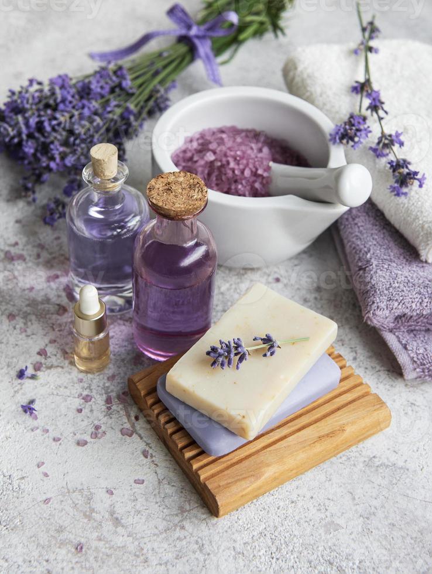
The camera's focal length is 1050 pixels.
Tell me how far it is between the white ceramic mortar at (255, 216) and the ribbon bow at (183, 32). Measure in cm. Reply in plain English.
Roughly 22.0 centimetres in a straight line.

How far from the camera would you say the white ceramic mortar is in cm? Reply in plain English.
Looks like 63.5 centimetres.

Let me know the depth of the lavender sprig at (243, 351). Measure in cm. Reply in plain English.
Roughly 58.3 centimetres.

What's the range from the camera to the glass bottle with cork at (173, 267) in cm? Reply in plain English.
About 60.1 centimetres.

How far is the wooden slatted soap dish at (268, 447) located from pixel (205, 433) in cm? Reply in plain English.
I get 4.0 centimetres.

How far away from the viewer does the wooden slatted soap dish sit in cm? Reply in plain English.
I'd estimate 59.2 centimetres.

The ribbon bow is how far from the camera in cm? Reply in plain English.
Its depth is about 78.9 centimetres.

